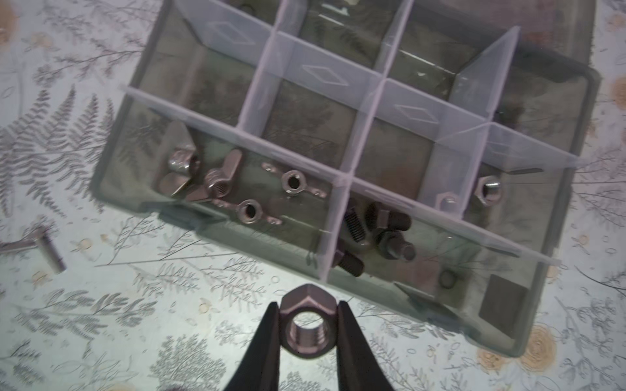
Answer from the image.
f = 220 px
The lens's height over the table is 19.1 cm.
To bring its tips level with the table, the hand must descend 9.5 cm.
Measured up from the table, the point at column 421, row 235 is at 0.0 cm.
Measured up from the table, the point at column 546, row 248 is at 4.7 cm.
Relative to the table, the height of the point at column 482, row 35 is 4.3 cm.
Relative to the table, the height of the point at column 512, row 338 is 4.2 cm.
